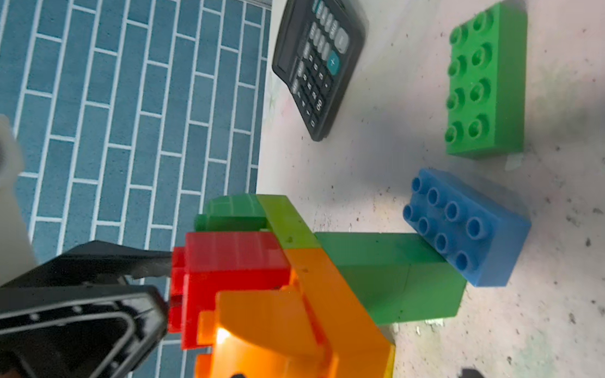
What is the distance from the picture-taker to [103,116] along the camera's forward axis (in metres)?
0.71

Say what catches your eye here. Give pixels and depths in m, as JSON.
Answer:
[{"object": "blue oblong brick", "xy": [468, 228], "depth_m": 0.156}, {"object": "orange brick", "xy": [298, 348], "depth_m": 0.108}]

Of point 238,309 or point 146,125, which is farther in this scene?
point 146,125

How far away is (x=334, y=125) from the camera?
1.230ft

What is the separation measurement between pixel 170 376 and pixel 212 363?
0.67 meters

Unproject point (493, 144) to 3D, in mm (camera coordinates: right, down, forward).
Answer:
(85, -18, 152)

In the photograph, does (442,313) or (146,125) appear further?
(146,125)

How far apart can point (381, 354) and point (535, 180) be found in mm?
101

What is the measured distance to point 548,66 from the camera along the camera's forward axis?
149 mm

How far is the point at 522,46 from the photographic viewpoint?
15.9 cm

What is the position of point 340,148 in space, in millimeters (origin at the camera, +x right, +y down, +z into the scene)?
(40, -36, 355)

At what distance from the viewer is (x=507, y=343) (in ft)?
0.52

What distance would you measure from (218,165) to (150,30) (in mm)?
273

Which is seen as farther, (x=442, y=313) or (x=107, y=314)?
(x=442, y=313)

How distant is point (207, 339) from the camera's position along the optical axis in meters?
0.13

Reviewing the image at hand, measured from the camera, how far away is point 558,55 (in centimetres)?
14.5

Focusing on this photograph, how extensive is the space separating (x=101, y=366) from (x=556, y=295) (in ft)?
0.60

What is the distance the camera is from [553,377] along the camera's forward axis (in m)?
0.14
